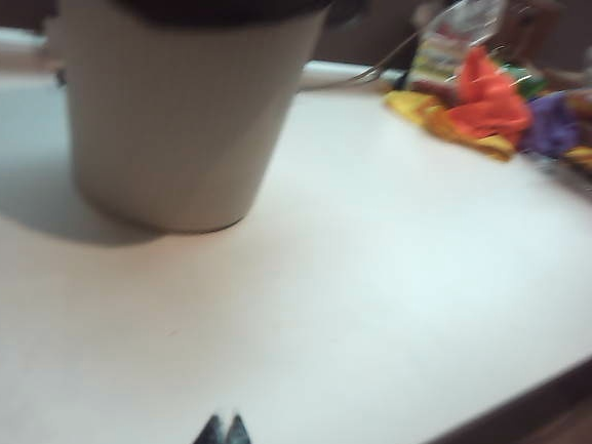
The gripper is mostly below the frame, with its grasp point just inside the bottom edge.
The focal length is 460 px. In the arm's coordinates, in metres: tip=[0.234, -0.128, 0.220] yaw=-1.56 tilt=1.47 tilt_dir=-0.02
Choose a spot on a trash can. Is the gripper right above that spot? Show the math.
Trash can: pixel (176, 123)
Where the gripper would land: below the picture
Error right in the picture ≈ -0.053 m
Error up in the picture ≈ 0.290 m
Picture right, in the arm's axes = (cos(yaw), sin(yaw)) = (cos(-1.56), sin(-1.56)) = (0.011, -1.000)
Picture up, in the arm's axes = (-sin(yaw), cos(yaw)) = (1.000, 0.011)
Move = error right × picture right + error up × picture up = -0.053 × (0.011, -1.000) + 0.290 × (1.000, 0.011) = (0.289, 0.056) m
Goal = tip + move = (0.234, -0.128) + (0.289, 0.056) = (0.523, -0.072) m
Length of the move = √(0.289² + 0.056²) = 0.294 m
Lined up (within 0.02 m)? 0.294 ≥ 0.02, so no
